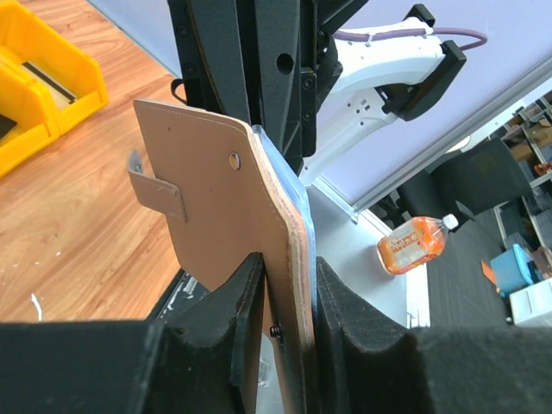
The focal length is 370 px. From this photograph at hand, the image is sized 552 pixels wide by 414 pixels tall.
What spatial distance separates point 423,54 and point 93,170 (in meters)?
0.486

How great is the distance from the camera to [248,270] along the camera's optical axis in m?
0.118

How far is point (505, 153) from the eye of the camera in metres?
2.471

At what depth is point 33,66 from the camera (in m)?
0.601

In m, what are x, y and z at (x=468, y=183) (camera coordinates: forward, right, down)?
(2.497, 1.325, -0.163)

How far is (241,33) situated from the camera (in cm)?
16.8

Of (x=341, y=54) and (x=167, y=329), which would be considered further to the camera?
(x=341, y=54)

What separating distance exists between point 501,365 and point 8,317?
0.500 m

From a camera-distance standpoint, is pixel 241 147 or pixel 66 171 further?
pixel 66 171

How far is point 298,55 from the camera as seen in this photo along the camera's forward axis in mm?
170

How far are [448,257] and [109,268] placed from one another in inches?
129.99

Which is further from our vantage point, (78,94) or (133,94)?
(133,94)

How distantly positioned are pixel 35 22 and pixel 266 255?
630 mm

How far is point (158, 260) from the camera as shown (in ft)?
1.835

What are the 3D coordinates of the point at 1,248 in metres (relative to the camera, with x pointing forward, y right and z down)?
(0.442, -0.320, 0.049)

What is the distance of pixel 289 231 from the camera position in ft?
0.360

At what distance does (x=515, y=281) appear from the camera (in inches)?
137.04
